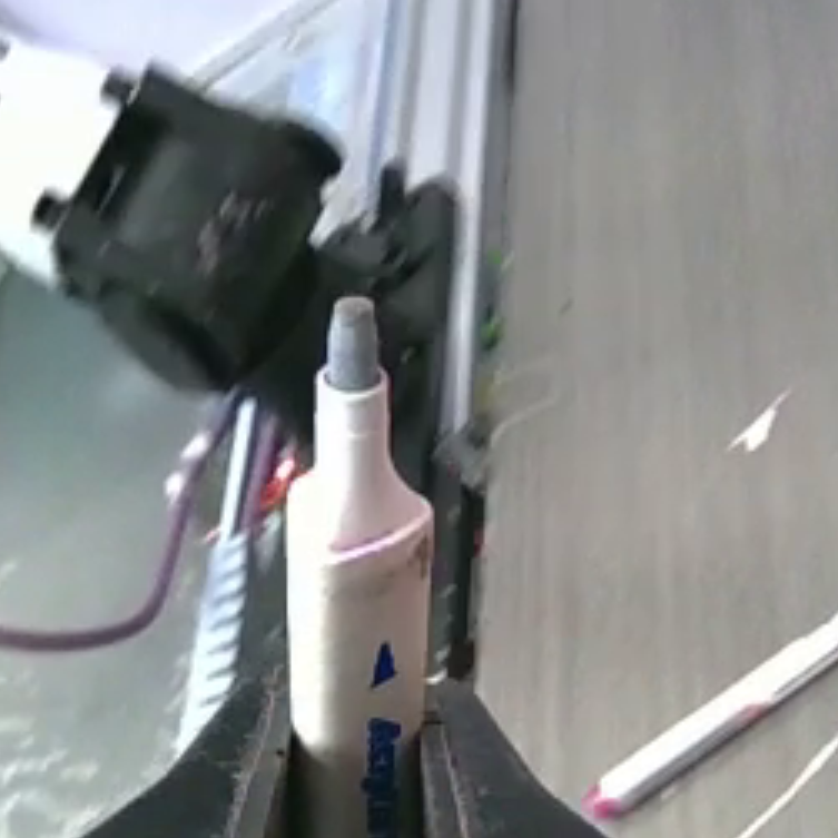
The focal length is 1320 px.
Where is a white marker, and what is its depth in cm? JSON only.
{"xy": [362, 529], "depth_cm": 10.6}
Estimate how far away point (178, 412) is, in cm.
61.7
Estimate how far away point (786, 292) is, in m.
0.41
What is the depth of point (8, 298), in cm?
80.7
